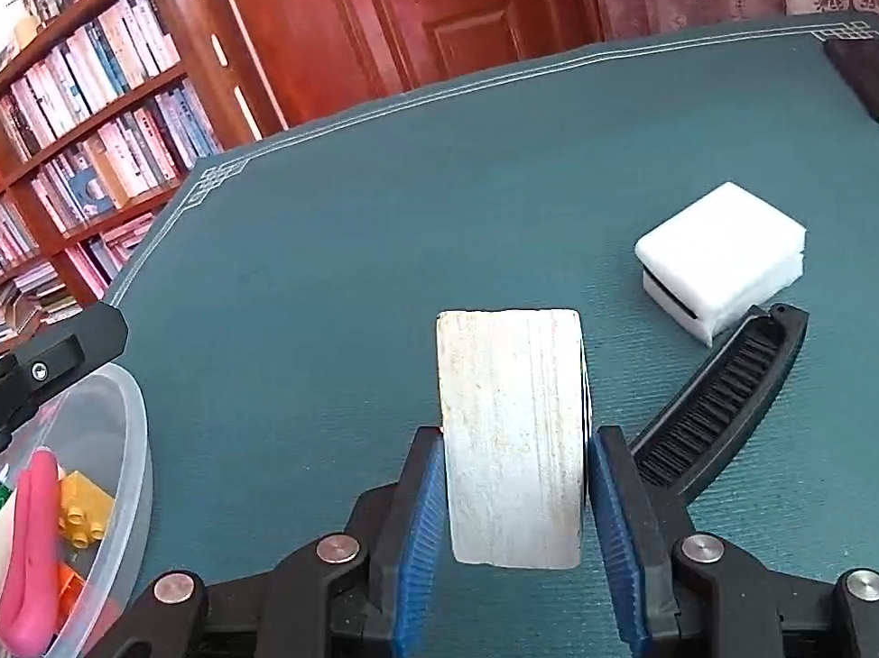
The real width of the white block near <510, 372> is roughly 30 millimeters.
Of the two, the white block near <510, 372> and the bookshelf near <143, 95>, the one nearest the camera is the white block.
